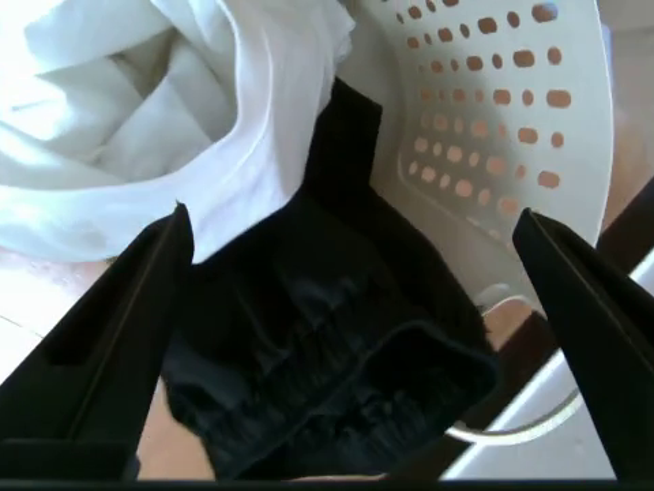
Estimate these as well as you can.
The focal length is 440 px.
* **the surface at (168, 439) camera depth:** 0.671 m
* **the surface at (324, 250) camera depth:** 0.316 m
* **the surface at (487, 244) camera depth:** 0.438 m
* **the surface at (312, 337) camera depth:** 0.296 m
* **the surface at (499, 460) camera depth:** 0.766 m
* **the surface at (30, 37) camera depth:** 0.200 m
